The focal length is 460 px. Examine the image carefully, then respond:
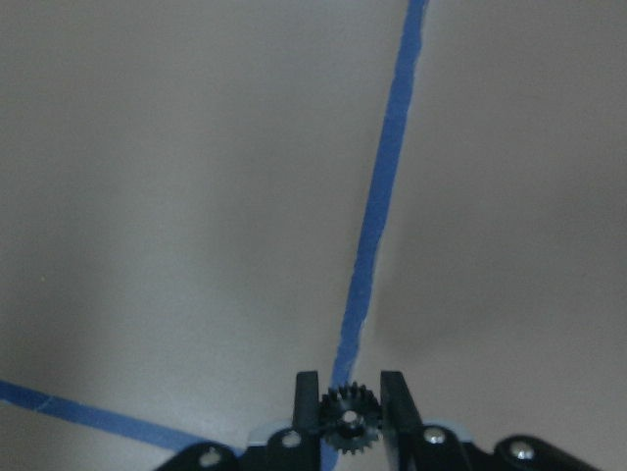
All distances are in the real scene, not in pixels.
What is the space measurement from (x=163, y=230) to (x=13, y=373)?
4.16 inches

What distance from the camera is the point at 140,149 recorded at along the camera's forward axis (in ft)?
0.720

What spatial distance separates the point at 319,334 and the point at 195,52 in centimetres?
14.5

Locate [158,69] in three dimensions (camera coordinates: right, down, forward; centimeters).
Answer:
(-7.6, -8.0, 22.0)

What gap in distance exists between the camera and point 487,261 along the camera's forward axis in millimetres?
193

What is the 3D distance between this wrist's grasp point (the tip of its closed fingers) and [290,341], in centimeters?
5.1

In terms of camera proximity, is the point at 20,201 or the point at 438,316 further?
the point at 20,201

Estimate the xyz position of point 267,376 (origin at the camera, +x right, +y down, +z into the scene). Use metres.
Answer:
(-0.021, 0.063, 0.205)

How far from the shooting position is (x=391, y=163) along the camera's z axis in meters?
0.201

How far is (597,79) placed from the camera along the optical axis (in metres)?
0.190

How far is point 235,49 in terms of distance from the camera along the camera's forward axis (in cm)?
21.5

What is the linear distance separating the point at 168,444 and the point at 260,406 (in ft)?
0.345

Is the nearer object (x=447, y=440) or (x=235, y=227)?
(x=447, y=440)

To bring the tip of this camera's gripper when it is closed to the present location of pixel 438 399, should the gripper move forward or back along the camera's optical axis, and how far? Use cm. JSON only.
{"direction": "back", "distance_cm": 2.5}

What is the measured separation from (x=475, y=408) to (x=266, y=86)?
0.169 m

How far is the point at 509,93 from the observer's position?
0.195m

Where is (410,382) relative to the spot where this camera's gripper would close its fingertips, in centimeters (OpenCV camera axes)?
(2.9, 0.5, 3.6)

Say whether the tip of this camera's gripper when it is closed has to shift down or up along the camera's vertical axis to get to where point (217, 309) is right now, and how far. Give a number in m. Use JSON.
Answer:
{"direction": "up", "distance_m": 0.024}

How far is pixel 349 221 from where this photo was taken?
203mm

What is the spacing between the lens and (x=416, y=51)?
0.663 feet

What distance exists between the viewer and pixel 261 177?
21.0cm

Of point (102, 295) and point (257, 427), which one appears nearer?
point (257, 427)

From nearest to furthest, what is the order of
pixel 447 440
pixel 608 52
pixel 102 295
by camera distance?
1. pixel 447 440
2. pixel 608 52
3. pixel 102 295

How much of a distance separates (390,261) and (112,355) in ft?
0.455

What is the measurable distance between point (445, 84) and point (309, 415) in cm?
14.9

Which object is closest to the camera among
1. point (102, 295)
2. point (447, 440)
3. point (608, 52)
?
point (447, 440)

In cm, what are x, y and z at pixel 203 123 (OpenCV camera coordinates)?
(-5.3, -5.3, 21.5)
